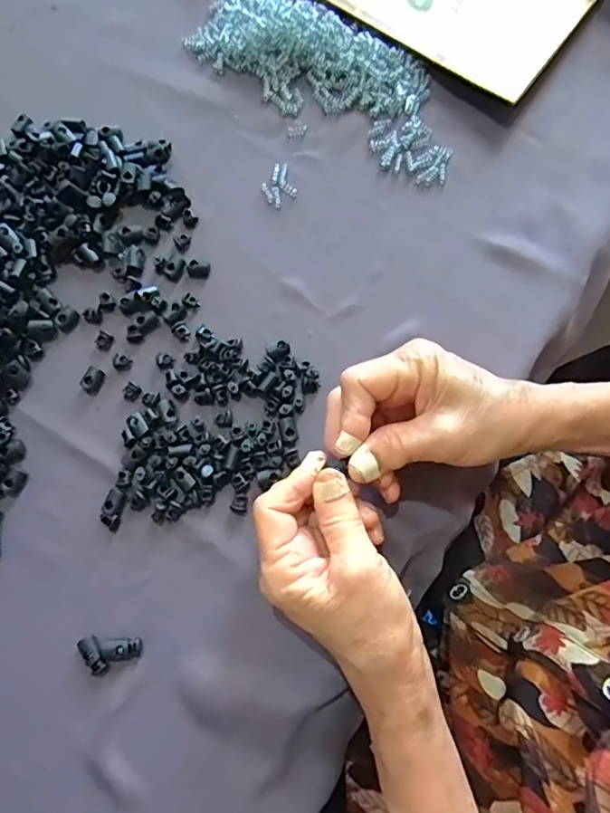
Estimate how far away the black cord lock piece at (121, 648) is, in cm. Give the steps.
Edges: (101, 651), (143, 648)
Actual span ≈ 2.4 cm
Span in the image = √((143 − 101)² + (651 − 648)²) = 42 px
Focal length ≈ 520 px
Distance = focal length × actual span / span in the image = 520 × 2.4 / 42 = 29.7 cm
